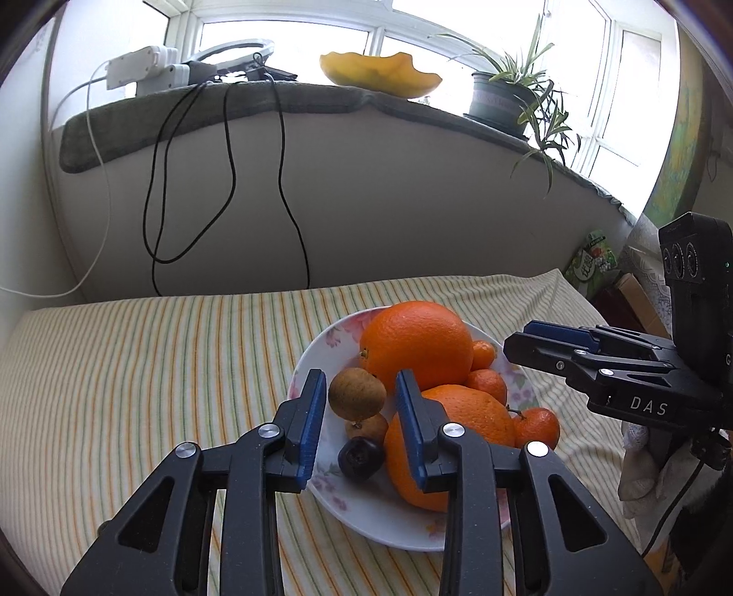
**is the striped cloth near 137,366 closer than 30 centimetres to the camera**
Yes

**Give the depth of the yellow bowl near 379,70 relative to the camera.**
Around 26.4 centimetres

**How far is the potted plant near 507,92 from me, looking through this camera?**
Around 33.6 centimetres

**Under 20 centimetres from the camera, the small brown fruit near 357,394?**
Yes

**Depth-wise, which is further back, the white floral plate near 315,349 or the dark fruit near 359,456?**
The white floral plate

